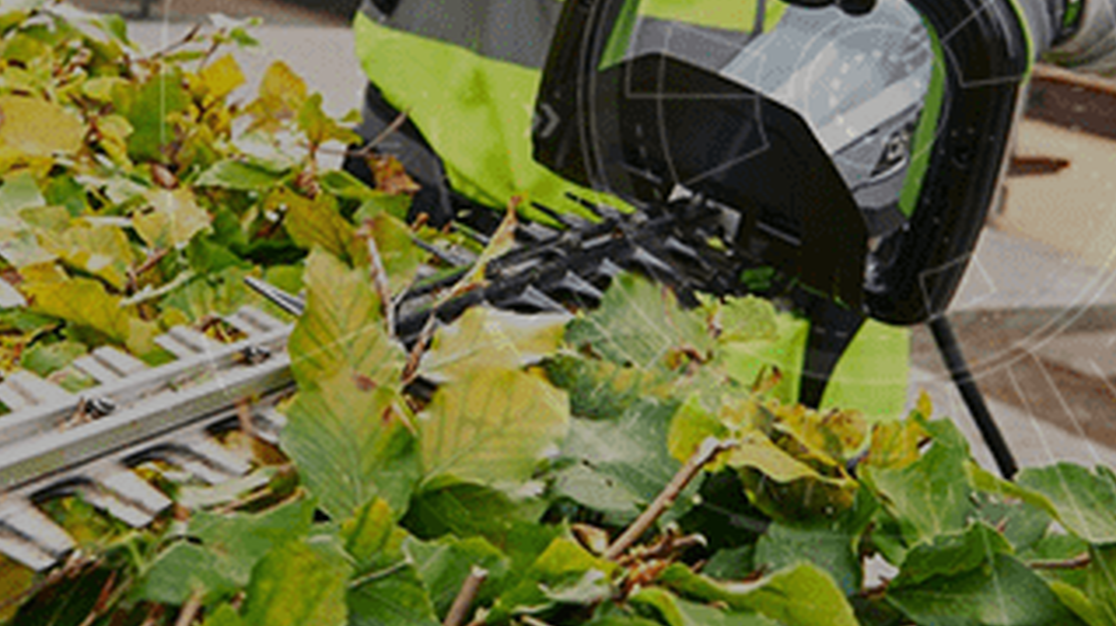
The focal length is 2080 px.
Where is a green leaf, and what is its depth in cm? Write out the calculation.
Pixel: (970, 585)
Edges: (897, 578), (1054, 596)
Apparent size = √((1054 − 897)² + (596 − 578)²) = 158 px
True size ≈ 6.2 cm
Distance = focal length × true size ÷ apparent size = 2080 × 6.2 ÷ 158 = 81.6 cm
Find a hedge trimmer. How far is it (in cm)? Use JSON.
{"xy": [159, 417], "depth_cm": 85.6}
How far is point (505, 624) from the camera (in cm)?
77.0
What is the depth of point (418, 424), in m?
0.837
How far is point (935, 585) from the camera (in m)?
0.814
